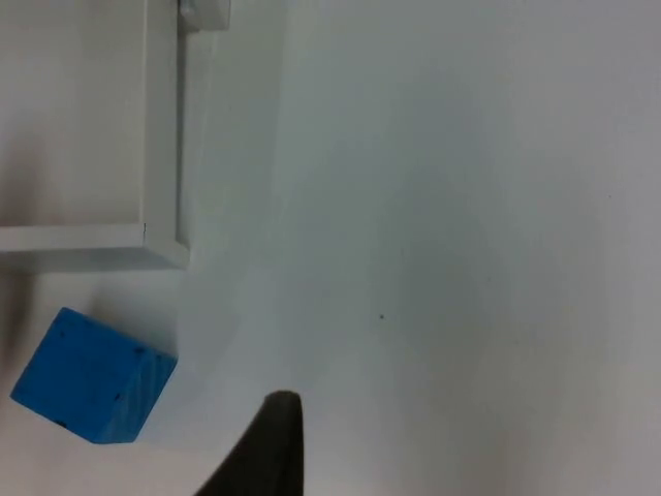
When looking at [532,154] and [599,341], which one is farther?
[532,154]

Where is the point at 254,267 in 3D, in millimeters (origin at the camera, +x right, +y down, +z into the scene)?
(-43, 1, 363)

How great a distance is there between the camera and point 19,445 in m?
0.344

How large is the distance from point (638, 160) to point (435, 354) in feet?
0.535

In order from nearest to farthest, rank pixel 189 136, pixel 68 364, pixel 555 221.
pixel 68 364 < pixel 555 221 < pixel 189 136

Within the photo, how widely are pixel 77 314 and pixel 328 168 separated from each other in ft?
0.530

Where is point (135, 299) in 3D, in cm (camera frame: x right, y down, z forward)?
(-11.1, 1.9, 36.2)

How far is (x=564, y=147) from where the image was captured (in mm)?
369

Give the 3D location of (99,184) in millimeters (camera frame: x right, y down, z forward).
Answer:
(-138, -49, 382)

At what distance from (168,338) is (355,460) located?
123mm

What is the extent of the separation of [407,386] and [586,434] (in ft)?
0.307

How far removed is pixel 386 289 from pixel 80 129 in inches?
8.43

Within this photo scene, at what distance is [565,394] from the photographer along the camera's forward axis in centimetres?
33.3

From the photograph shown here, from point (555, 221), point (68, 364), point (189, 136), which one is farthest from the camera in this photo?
point (189, 136)

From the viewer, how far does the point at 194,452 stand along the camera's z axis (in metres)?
0.338

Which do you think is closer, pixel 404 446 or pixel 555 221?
pixel 404 446

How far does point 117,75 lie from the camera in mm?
401

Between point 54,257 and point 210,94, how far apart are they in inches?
5.46

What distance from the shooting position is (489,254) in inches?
14.00

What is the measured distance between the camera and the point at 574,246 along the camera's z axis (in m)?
0.354

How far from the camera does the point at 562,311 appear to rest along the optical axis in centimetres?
34.5

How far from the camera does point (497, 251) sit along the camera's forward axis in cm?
35.6

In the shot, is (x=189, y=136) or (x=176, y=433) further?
(x=189, y=136)
